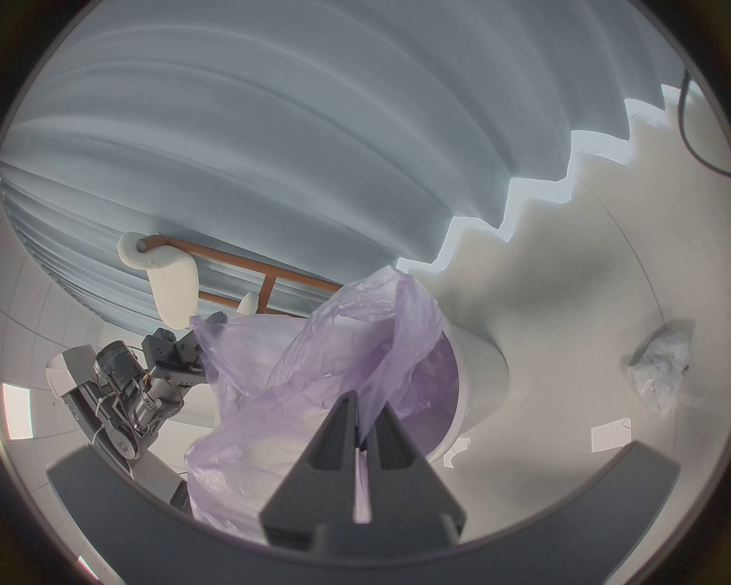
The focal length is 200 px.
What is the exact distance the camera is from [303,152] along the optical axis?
0.300m

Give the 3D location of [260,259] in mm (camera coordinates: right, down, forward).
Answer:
(-264, -86, 465)

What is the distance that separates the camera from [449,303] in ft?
1.524

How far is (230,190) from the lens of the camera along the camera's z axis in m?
0.371

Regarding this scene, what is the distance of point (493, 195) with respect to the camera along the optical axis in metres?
0.319

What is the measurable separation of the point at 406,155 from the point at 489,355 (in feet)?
1.244

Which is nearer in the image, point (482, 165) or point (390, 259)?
point (482, 165)

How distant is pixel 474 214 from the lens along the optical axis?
0.430 m

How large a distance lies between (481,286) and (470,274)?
45 mm

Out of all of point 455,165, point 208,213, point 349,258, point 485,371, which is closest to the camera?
point 485,371

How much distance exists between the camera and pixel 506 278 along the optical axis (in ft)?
1.161

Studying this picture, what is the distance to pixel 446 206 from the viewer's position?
461 millimetres

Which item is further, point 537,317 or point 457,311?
point 457,311

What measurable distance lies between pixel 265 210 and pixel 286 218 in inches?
2.18

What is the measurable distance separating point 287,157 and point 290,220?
0.183m

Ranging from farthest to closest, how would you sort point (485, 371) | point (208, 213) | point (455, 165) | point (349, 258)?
1. point (349, 258)
2. point (208, 213)
3. point (455, 165)
4. point (485, 371)

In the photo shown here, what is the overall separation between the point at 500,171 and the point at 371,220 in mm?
290

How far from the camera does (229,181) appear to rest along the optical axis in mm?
363

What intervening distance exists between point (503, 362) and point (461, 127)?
41.2 cm

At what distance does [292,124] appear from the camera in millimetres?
274

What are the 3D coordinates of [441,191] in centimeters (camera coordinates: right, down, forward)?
(17.7, -23.1, 40.2)

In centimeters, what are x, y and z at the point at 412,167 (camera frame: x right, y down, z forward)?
(10.2, -26.1, 36.4)
